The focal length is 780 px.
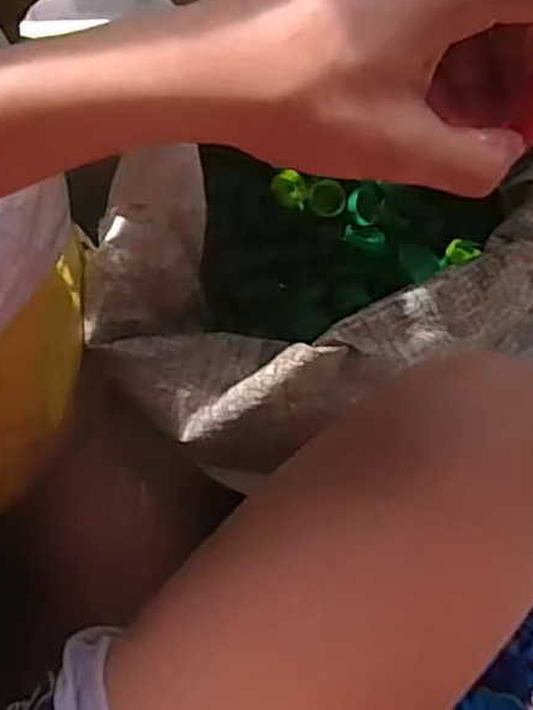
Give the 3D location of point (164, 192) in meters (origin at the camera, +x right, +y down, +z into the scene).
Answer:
(-0.082, -0.130, 0.602)

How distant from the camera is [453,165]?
0.25 m

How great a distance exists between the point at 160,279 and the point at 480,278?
0.24m

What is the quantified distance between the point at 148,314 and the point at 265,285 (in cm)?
10.6

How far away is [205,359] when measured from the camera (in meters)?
0.60

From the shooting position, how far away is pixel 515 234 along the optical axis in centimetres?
61.3

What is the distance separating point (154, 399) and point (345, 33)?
401 mm

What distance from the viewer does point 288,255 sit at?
2.157 feet

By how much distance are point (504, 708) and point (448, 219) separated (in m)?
0.43

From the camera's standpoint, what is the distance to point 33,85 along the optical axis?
0.704ft

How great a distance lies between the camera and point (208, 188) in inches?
24.63

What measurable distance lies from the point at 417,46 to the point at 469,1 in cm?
1.9

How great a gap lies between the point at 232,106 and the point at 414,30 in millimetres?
58

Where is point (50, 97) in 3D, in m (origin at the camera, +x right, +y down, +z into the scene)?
(-0.065, -0.077, 0.218)

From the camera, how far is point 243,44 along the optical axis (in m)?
0.22

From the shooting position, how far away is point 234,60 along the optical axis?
225 mm

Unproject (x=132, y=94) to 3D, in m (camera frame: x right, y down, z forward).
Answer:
(-0.041, -0.080, 0.224)

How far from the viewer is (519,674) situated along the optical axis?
0.79m
